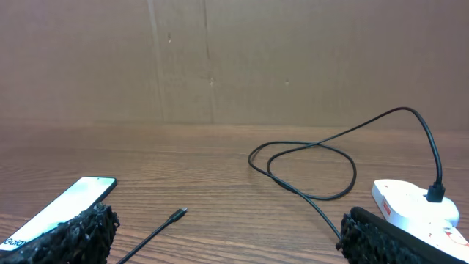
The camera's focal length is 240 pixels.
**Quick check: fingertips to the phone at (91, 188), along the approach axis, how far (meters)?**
The phone at (91, 188) is 0.261 meters ahead.

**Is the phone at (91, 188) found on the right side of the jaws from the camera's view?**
no

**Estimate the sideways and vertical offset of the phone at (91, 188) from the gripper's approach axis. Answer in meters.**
It's 0.247 meters left and 0.191 meters down in the gripper's frame.

